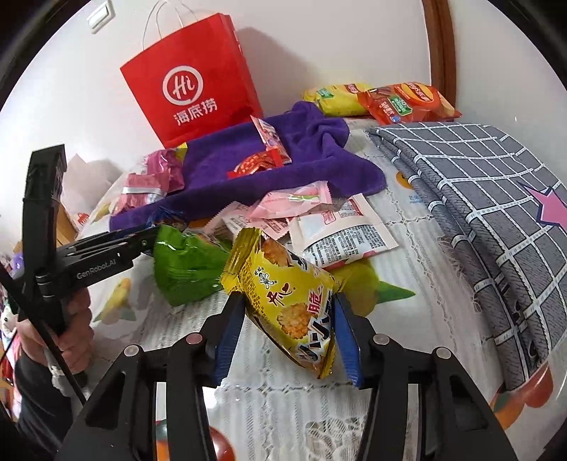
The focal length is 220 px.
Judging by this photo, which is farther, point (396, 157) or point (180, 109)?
point (180, 109)

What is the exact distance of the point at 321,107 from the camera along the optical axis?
34.6 centimetres

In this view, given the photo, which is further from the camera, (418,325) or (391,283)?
(391,283)

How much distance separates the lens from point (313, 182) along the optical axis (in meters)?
0.21

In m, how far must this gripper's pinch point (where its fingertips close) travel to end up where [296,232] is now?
0.07

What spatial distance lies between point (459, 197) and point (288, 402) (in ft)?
0.64

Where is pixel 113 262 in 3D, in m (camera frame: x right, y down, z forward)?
(-0.122, 0.015, 0.117)

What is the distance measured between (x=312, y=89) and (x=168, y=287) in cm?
44.5

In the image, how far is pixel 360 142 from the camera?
28.5cm

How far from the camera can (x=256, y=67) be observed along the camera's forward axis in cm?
38.1

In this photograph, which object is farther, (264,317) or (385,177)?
(385,177)

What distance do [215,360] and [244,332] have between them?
7.6cm

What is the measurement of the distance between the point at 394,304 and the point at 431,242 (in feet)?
0.23

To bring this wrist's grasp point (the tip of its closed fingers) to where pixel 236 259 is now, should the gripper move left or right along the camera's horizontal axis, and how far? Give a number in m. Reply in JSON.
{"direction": "left", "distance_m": 0.029}

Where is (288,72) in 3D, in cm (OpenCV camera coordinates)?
(0.1, -39.1, 39.5)

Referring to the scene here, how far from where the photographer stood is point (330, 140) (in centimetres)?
23.1

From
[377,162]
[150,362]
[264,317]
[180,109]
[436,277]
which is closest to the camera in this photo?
[150,362]

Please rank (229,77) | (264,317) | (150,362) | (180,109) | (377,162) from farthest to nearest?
(180,109), (229,77), (377,162), (264,317), (150,362)

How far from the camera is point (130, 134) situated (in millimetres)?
455

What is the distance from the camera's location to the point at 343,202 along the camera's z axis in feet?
0.65

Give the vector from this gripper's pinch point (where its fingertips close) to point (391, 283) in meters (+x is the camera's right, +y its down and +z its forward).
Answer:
(0.073, -0.007, 0.013)

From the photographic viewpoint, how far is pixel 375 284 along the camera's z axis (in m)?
0.14

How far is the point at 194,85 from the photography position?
303mm

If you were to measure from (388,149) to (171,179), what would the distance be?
1.034ft

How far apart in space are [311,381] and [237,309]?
0.06m

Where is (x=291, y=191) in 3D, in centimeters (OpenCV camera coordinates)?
(0.3, -4.8, 20.6)

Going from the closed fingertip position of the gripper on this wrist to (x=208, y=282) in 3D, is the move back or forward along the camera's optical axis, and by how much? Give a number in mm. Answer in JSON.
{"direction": "forward", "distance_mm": 32}
